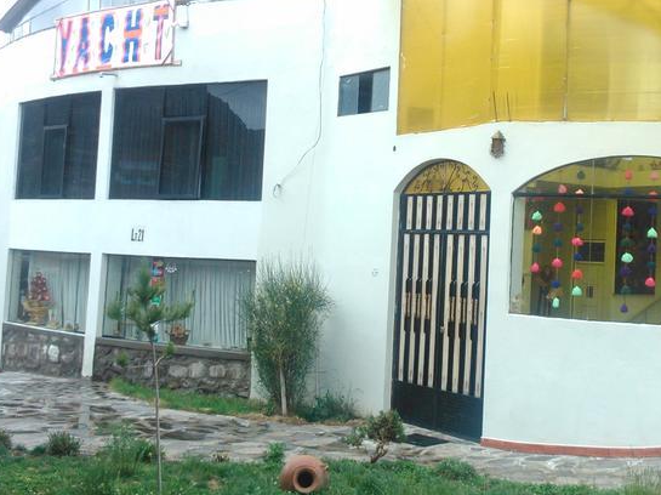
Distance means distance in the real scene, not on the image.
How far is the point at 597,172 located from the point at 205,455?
543 cm

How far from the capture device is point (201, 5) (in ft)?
56.1

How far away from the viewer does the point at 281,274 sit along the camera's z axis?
1526cm

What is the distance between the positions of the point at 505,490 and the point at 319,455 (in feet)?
9.22

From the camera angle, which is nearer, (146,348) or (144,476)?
(144,476)

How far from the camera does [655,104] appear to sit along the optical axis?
11.7 metres

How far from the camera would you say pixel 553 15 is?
12.3m

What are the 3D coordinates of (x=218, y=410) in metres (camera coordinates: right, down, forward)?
(-1.60, 2.34, 15.36)

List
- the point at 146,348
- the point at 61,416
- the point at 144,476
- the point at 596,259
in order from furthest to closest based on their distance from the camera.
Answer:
the point at 146,348 → the point at 61,416 → the point at 596,259 → the point at 144,476

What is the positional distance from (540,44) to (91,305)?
971cm

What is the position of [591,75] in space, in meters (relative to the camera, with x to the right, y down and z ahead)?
(3.04, -2.00, 12.03)

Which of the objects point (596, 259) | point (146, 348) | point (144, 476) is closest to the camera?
point (144, 476)

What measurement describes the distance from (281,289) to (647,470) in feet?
20.2

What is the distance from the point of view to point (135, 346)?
58.5 feet

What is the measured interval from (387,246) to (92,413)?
4644mm

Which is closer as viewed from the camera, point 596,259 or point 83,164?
point 596,259

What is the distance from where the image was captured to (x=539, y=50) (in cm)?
1239

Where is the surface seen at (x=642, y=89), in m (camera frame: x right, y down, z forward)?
(3.58, -1.82, 11.80)

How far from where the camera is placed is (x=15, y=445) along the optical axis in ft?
37.7

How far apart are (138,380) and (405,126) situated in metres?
6.61

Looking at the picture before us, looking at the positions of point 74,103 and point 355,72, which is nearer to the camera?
point 355,72

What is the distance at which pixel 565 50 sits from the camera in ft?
40.0

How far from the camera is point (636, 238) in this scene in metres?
11.9
